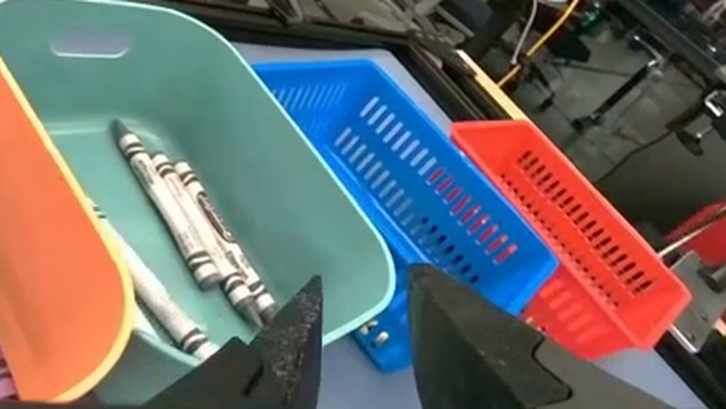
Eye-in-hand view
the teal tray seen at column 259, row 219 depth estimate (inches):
9
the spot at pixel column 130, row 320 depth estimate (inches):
5
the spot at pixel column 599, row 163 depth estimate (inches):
128
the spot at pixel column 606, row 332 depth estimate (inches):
12
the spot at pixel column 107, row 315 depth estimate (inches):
5
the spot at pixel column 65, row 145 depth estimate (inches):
9
